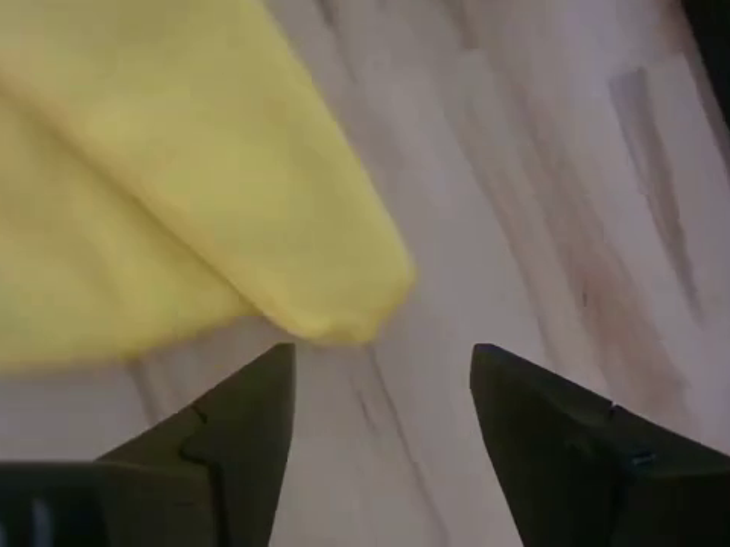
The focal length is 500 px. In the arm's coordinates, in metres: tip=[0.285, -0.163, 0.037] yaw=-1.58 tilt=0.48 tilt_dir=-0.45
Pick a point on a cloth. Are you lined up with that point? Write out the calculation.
Cloth: at (114, 198)
Where the gripper would land: (342, 347)
Gap right in the image: about -0.067 m
Gap up in the image: about 0.044 m
Image right, in the arm's axes = (cos(yaw), sin(yaw)) = (cos(-1.58), sin(-1.58)) = (-0.009, -1.000)
Image up, in the arm's axes = (-sin(yaw), cos(yaw)) = (1.000, -0.009)
Move = gap right * image right + gap up * image up = -0.067 * (-0.009, -1.000) + 0.044 * (1.000, -0.009) = (0.045, 0.067) m
Goal = tip + move = (0.285, -0.163) + (0.045, 0.067) = (0.330, -0.096) m
Distance to move = sqrt(0.045^2 + 0.067^2) = 0.081 m
Lined up (within 0.02 m)? 0.081 >= 0.02, so no
